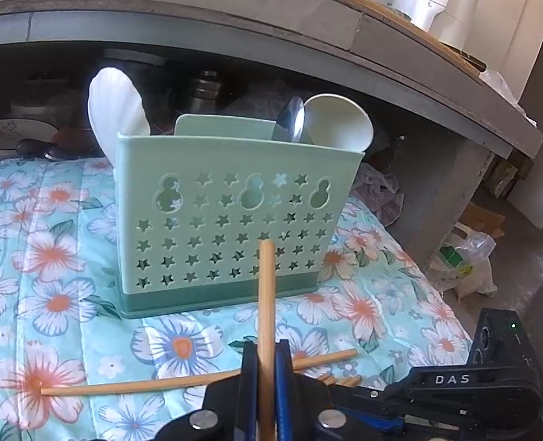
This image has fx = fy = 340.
**Question:** In three-dimensional space, how far apart are the chopstick at pixel [267, 319] and the caddy at pixel [237, 224]? (in centimeters)
**Answer:** Around 13.6 cm, point to point.

**Question:** I need the actual distance from the surface at [114, 26] to the surface at [426, 175], not the on-screen one. (in centimeters)
**Answer:** About 65.1 cm.

**Question:** What distance separates the chopstick at pixel [267, 319] from the camera? (in centimeters)
**Answer:** Looks like 11.4 cm.

**Question:** How do the surface at [114, 26] and the surface at [269, 213] compare, which is closer to the camera?
**Answer:** The surface at [269, 213] is nearer the lens.

**Question:** Give the depth of the caddy at pixel [237, 224] relative to the camera. (in centimeters)
**Answer:** 24.5 cm or so.

**Question:** Between the surface at [47, 231] and the surface at [269, 213], what's the distance? (in centimeters)
**Answer:** Roughly 20.9 cm in a straight line.

